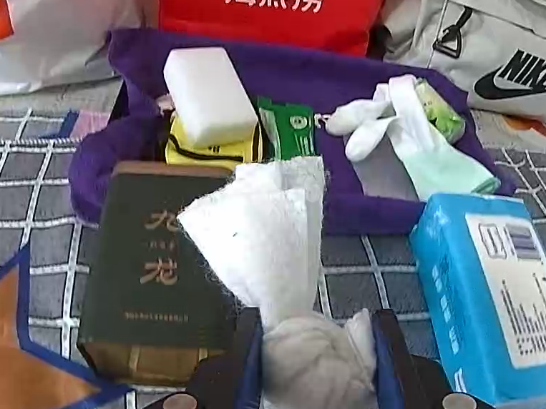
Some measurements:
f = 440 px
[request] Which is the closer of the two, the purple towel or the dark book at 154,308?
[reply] dark book
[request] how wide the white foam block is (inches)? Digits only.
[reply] 2.1
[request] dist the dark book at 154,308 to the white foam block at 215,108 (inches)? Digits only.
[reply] 6.6
